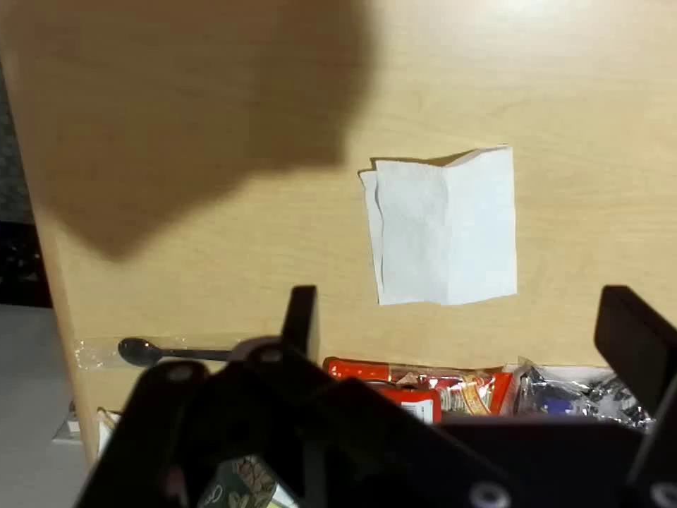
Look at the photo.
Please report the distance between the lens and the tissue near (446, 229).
roughly 18.9 inches
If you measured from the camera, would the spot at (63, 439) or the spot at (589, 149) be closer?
the spot at (589, 149)
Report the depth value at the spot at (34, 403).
roughly 51.2 inches
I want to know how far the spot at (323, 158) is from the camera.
roughly 17.9 inches
